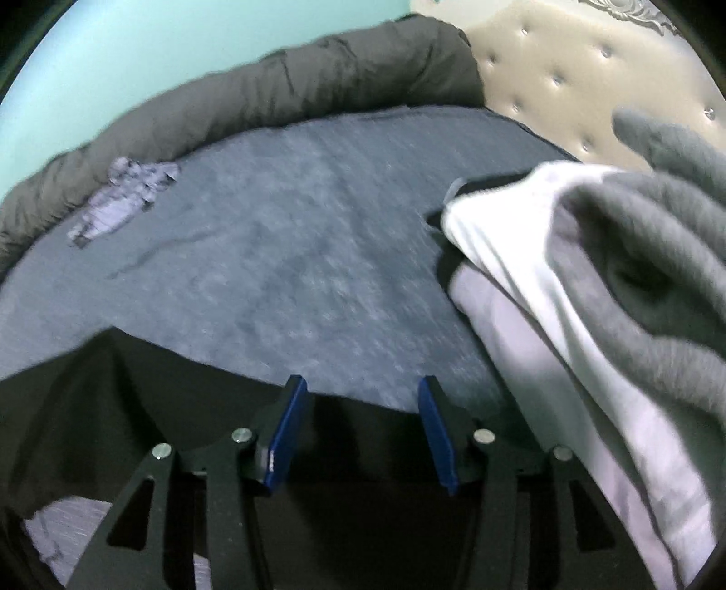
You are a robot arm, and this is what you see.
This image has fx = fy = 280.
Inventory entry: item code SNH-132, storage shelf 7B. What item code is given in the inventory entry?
SNH-132

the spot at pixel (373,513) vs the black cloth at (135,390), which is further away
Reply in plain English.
That's the black cloth at (135,390).

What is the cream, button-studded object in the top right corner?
A tufted headboard

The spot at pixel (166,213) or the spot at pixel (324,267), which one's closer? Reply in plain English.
The spot at pixel (324,267), by the look of it.

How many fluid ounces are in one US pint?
There are 16 US fluid ounces in one US pint.

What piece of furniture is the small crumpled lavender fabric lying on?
Bed

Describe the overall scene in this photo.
A gripper with black and blue fingers is held over a bed with a dark blue-grey cover. Black fabric lies in front of it, and a pile of white, grey and pale clothing or cloth is on the right. A light-coloured padded headboard and a pale turquoise wall are in the background.

